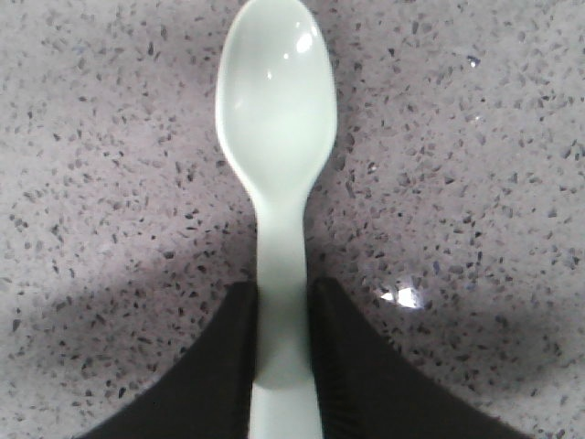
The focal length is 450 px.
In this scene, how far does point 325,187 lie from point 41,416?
0.378 feet

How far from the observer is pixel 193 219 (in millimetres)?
144

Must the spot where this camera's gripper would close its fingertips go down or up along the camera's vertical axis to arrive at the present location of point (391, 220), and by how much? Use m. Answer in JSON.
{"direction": "up", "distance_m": 0.024}

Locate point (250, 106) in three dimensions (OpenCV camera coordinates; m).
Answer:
(-0.009, -0.028, 0.133)

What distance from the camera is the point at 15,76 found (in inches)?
5.71

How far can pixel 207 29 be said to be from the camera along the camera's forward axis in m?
0.142

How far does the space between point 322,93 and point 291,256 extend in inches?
1.89

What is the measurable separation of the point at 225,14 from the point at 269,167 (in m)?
0.052

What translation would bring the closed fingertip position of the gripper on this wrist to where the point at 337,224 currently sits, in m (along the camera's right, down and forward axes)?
(0.017, -0.023, 0.021)

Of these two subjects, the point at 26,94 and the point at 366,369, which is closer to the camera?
the point at 366,369

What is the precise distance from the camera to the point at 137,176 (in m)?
0.144

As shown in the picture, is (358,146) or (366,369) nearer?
(366,369)

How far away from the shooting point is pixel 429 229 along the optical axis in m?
0.142

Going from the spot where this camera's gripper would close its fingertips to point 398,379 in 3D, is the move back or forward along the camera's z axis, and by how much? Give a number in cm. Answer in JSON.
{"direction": "back", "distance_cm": 4.6}

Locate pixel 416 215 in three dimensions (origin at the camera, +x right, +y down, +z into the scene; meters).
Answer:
(0.042, 0.004, 0.142)

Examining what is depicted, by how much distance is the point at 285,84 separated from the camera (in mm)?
133

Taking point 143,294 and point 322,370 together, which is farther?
point 143,294

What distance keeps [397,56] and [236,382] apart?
109 mm

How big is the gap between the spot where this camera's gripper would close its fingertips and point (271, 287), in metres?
0.008

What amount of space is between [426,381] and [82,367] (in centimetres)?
11.3

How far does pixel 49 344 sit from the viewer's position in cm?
14.5

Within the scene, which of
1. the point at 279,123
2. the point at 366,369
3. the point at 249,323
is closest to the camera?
the point at 366,369

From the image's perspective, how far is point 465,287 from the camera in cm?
14.2

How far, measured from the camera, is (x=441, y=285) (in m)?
0.142

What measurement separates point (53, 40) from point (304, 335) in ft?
0.389

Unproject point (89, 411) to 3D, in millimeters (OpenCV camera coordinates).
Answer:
(-60, 66, 145)

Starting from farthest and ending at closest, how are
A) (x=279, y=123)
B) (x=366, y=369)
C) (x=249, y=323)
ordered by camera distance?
(x=279, y=123) → (x=249, y=323) → (x=366, y=369)
